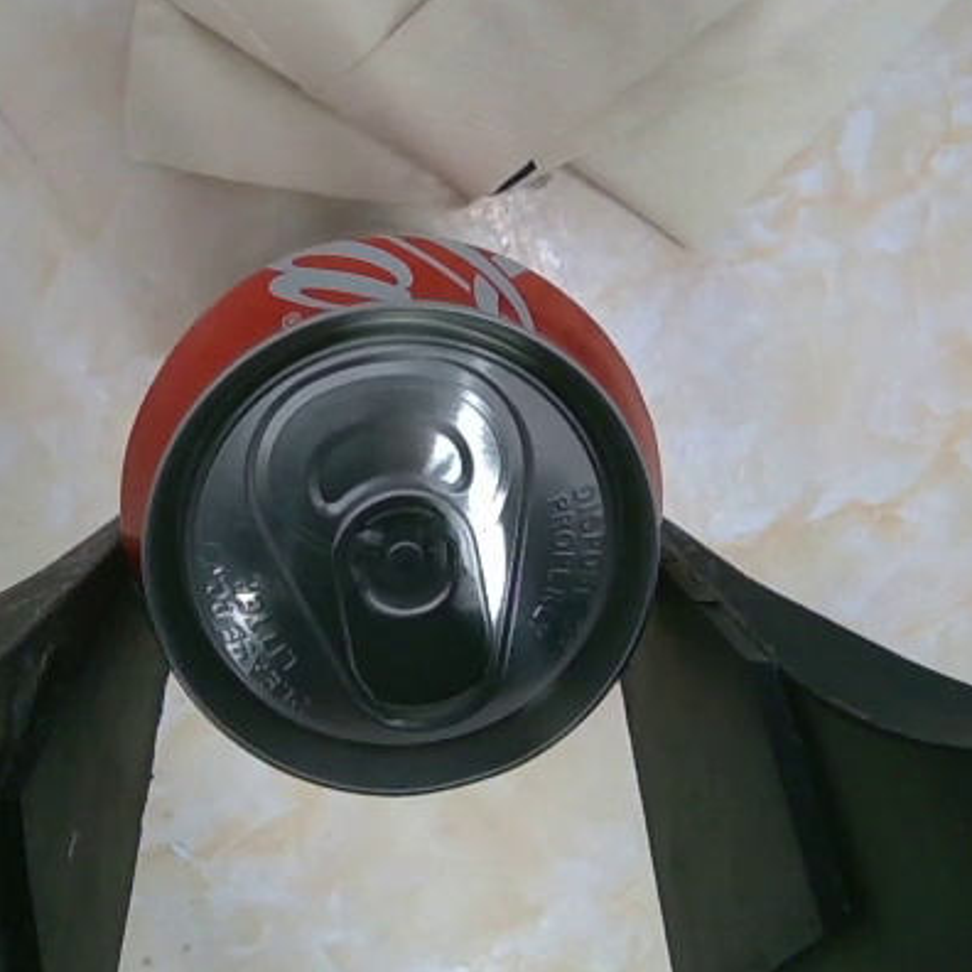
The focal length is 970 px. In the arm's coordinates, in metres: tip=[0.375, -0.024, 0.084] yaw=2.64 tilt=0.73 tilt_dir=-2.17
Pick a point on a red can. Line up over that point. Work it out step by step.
Red can: at (389, 521)
Going straight down, the gripper lands at: (405, 524)
Error right in the image ≈ -0.005 m
Error up in the image ≈ 0.013 m
Image right, in the arm's axes = (cos(yaw), sin(yaw)) = (cos(2.64), sin(2.64)) = (-0.877, 0.481)
Image up, in the arm's axes = (-sin(yaw), cos(yaw)) = (-0.481, -0.877)
Move = error right * image right + error up * image up = -0.005 * (-0.877, 0.481) + 0.013 * (-0.481, -0.877) = (-0.002, -0.014) m
Goal = tip + move = (0.375, -0.024) + (-0.002, -0.014) = (0.373, -0.038) m
Length of the move = sqrt((-0.002)^2 + (-0.014)^2) = 0.014 m
Already lined up (within 0.02 m)? 0.014 < 0.02, so yes
